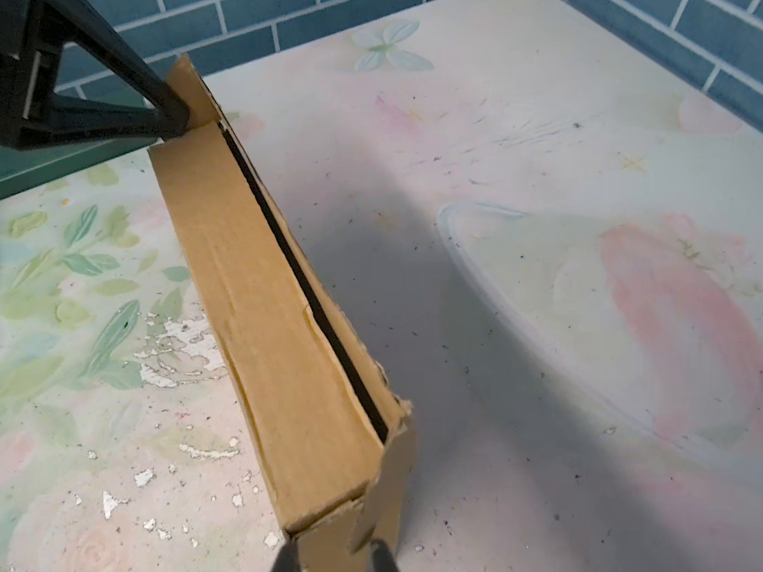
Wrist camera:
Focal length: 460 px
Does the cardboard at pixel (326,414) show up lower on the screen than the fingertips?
No.

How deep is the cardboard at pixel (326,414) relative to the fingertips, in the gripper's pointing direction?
It's 0.052 m.

